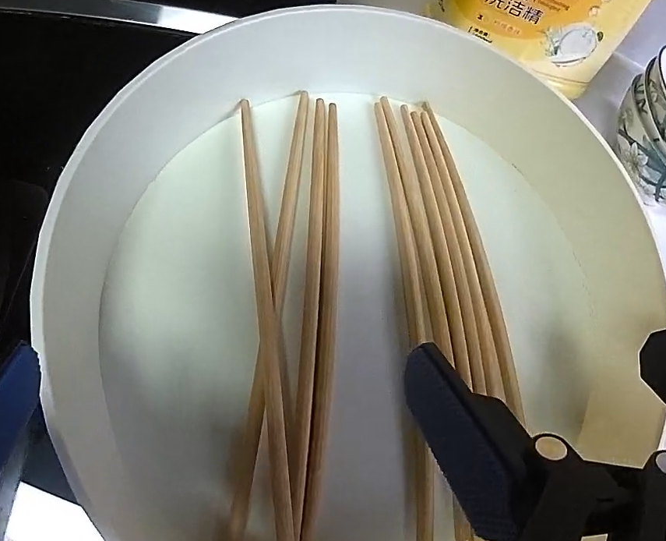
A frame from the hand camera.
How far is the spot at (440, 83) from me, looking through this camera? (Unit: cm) Approximately 25.6 centimeters
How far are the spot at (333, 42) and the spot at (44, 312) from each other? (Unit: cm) Approximately 18.9 centimeters
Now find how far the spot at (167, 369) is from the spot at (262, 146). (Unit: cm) Approximately 12.1 centimeters
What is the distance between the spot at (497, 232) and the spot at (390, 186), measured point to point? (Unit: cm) Approximately 6.8 centimeters
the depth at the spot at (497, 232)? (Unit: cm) Approximately 25.8 centimeters
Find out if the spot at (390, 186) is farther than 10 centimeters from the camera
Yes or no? Yes
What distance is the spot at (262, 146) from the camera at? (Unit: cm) Approximately 23.9 centimeters
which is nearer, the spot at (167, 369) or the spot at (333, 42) The spot at (167, 369)
